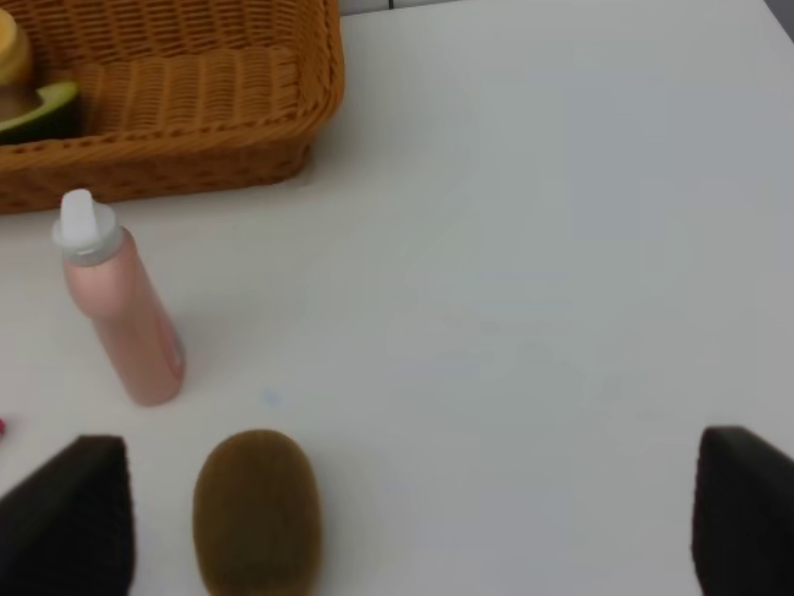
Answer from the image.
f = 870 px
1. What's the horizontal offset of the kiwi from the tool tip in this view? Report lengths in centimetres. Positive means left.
5.7
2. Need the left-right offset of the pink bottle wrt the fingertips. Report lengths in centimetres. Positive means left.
11.8
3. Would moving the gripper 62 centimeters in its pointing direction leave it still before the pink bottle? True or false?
False
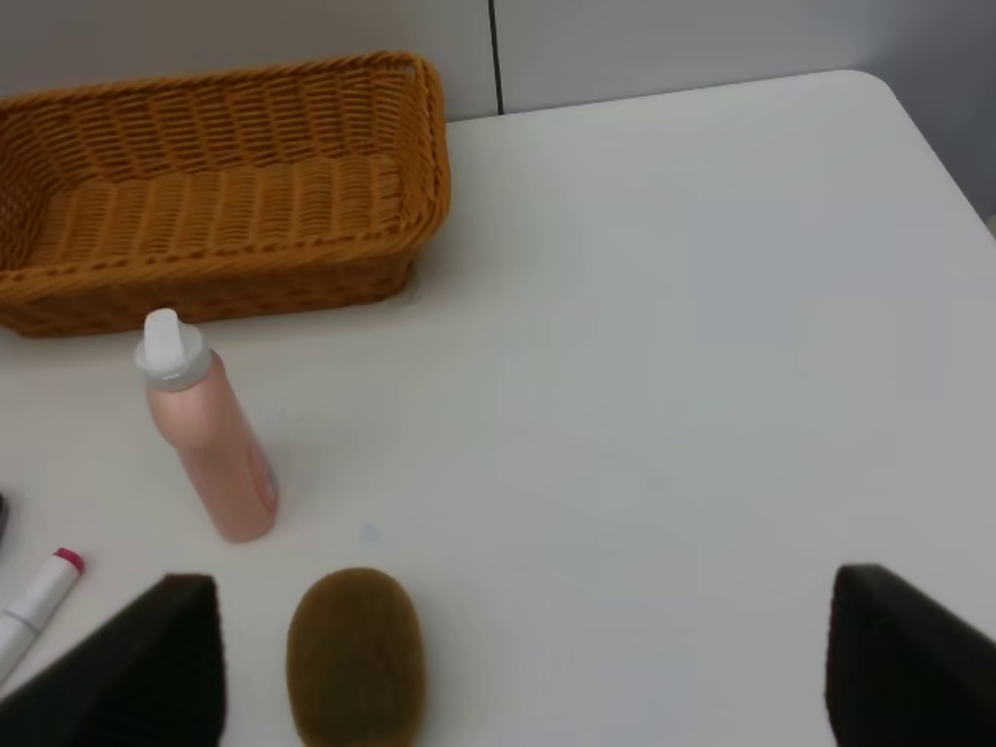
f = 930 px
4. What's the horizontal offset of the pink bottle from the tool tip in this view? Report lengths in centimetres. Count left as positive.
12.1
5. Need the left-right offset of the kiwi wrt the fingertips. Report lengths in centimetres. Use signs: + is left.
5.8
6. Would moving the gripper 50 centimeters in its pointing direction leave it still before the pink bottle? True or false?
False
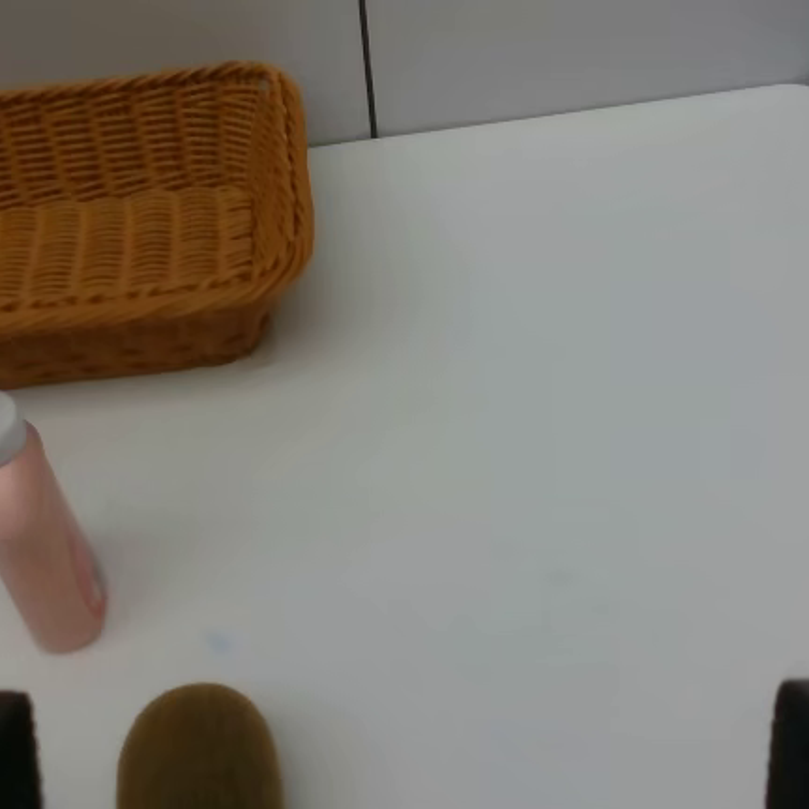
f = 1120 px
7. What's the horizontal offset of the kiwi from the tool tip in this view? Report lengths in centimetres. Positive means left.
5.9
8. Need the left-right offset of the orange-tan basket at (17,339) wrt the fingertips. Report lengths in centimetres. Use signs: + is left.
15.5
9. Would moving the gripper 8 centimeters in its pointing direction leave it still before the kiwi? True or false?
True
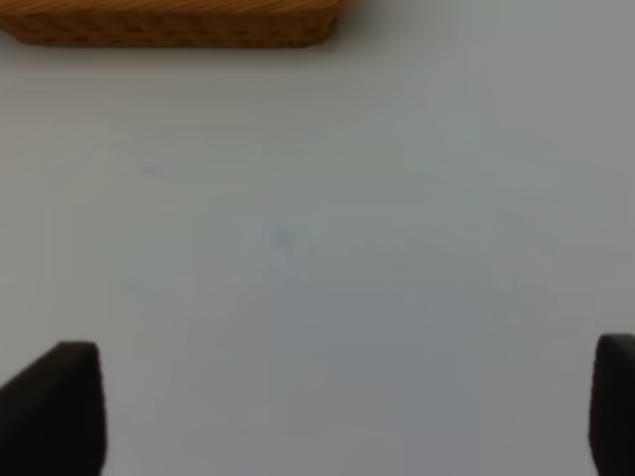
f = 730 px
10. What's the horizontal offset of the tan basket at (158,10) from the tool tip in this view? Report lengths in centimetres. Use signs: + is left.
10.6
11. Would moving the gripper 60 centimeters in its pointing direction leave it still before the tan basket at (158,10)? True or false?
False
